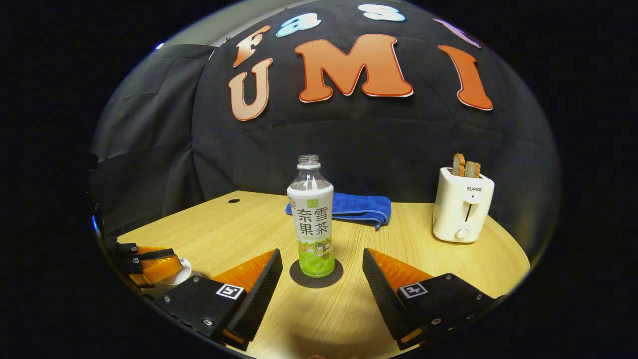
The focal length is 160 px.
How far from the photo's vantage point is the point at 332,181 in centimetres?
51.4

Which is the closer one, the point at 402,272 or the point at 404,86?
the point at 402,272

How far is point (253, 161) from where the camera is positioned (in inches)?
23.57

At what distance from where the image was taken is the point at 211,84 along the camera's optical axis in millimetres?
543

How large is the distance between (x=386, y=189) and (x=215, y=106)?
2.796 ft

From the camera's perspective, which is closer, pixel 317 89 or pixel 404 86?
pixel 404 86

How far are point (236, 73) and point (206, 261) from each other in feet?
2.67

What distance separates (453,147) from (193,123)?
46.77 inches

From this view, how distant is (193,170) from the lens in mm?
718

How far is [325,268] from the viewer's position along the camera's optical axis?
204mm

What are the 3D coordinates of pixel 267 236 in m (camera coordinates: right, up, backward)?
(-0.122, -0.137, -0.335)

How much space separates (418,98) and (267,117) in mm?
491

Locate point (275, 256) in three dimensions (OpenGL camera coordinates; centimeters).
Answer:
(-4.0, -7.3, -12.6)

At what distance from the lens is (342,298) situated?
0.17 meters

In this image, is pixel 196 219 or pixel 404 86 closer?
pixel 404 86

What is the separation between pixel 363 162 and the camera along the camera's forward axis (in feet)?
1.49

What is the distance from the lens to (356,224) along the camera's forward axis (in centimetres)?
37.7

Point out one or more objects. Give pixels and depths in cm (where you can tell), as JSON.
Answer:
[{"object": "coaster", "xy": [317, 282], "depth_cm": 19.8}, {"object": "water bottle", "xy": [311, 224]}]
